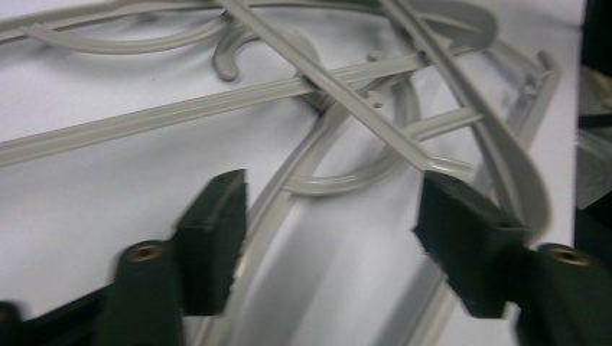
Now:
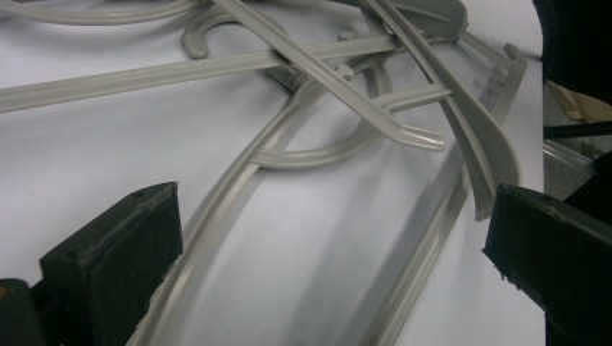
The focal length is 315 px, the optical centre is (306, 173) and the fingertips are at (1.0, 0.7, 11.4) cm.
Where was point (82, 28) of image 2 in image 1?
[119, 53]
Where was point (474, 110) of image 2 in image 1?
[503, 135]
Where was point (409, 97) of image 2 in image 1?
[439, 124]
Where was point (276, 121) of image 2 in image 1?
[307, 147]
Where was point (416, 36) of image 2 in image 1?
[445, 54]
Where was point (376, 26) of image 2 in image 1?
[403, 40]
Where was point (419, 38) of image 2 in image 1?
[448, 56]
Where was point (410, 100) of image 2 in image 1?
[440, 128]
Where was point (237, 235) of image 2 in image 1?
[270, 261]
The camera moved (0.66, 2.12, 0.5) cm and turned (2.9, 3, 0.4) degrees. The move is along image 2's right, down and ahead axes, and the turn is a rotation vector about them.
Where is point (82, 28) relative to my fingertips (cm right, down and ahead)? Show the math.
In image 1: (119, 53)
Lens distortion: small
Without the rotation = (119, 53) rotated by (-2.9, -3, -0.4) degrees = (99, 69)
Disparity in y = 69 - 28 = 41 px
Pixels from centre = 69 - 173 = -104 px
Depth = (focal length × move down - pixels from centre × move ahead) / disparity = (315 × 2.12 - (-104) × 0.5) / 41 = (667.8 - (-52)) / 41 = 719.8 / 41 = 17.6 cm
Right of the camera ≈ -12.7 cm
Down from the camera ≈ -8.2 cm
Offset = (right, down, depth) - fingertips = (-12.7, -8.2, 17.6) - (1.0, 0.7, 11.4) = (-13.7, -8.9, 6.2) cm
Between the fingers? no
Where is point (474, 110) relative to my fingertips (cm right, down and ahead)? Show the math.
In image 1: (503, 135)
Lens distortion: small
Without the rotation = (503, 135) rotated by (-2.9, -3, -0.4) degrees = (480, 151)
Disparity in y = 151 - 110 = 41 px
Pixels from centre = 151 - 173 = -22 px
Depth = (focal length × move down - pixels from centre × move ahead) / disparity = (315 × 2.12 - (-22) × 0.5) / 41 = (667.8 - (-11)) / 41 = 678.8 / 41 = 16.6 cm
Right of the camera = (x - centre x) × depth / focal length = (474 - 306) × 16.6 / 315 = 8.9 cm
Down from the camera = (y - centre y) × depth / focal length = (110 - 173) × 16.6 / 315 = -3.3 cm
Offset = (right, down, depth) - fingertips = (8.9, -3.3, 16.6) - (1.0, 0.7, 11.4) = (7.9, -4.0, 5.2) cm
Between the fingers? no
